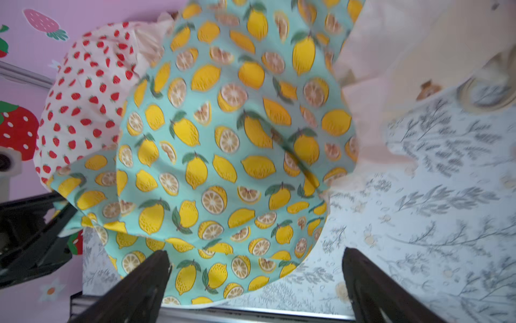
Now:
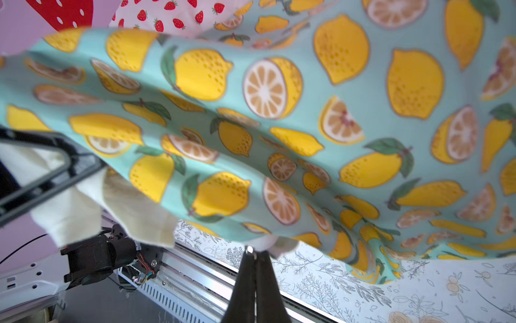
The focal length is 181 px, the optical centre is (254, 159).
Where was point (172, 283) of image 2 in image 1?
out of view
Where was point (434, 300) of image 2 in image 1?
hidden
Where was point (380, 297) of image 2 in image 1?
[324, 275]
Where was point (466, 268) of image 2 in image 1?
[372, 219]
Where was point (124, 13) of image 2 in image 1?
[41, 132]
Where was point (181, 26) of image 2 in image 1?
[86, 123]
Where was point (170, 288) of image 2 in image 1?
out of view
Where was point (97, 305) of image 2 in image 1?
out of view
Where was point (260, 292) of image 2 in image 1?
on the gripper
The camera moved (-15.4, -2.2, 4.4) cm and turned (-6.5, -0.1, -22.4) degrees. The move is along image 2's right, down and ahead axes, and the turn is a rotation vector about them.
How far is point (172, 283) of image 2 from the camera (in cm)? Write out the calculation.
Same point in image 1: out of view, so can't triangulate
Estimated depth ≈ 43.0 cm
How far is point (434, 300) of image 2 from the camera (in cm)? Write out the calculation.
Same point in image 1: hidden, so can't triangulate
Estimated depth ≈ 26.3 cm
